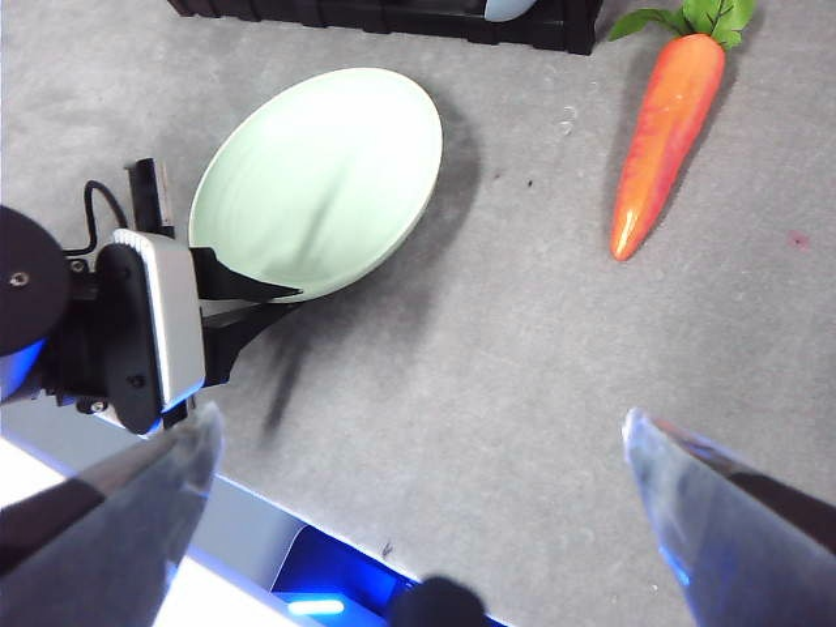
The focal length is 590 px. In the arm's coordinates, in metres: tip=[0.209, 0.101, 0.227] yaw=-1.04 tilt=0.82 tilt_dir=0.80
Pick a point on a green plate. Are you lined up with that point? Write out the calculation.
Green plate: pixel (320, 183)
Going straight down, the gripper lands at: (533, 511)
Error right in the image ≈ -0.137 m
Error up in the image ≈ 0.227 m
Image right, in the arm's axes = (cos(yaw), sin(yaw)) = (cos(-1.04), sin(-1.04)) = (0.506, -0.862)
Image up, in the arm's axes = (-sin(yaw), cos(yaw)) = (0.862, 0.506)
Move = error right · image right + error up · image up = -0.137 · (0.506, -0.862) + 0.227 · (0.862, 0.506) = (0.126, 0.233) m
Goal = tip + move = (0.209, 0.101) + (0.126, 0.233) = (0.335, 0.334) m
Length of the move = √(0.126² + 0.233²) = 0.265 m
Lined up (within 0.02 m)? 0.265 ≥ 0.02, so no
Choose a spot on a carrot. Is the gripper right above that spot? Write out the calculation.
Carrot: pixel (686, 75)
Going straight down, the gripper lands at: (533, 511)
Error right in the image ≈ 0.108 m
Error up in the image ≈ 0.233 m
Image right, in the arm's axes = (cos(yaw), sin(yaw)) = (cos(-1.04), sin(-1.04)) = (0.506, -0.862)
Image up, in the arm's axes = (-sin(yaw), cos(yaw)) = (0.862, 0.506)
Move = error right · image right + error up · image up = 0.108 · (0.506, -0.862) + 0.233 · (0.862, 0.506) = (0.255, 0.025) m
Goal = tip + move = (0.209, 0.101) + (0.255, 0.025) = (0.464, 0.126) m
Length of the move = √(0.255² + 0.025²) = 0.256 m
Lined up (within 0.02 m)? 0.256 ≥ 0.02, so no
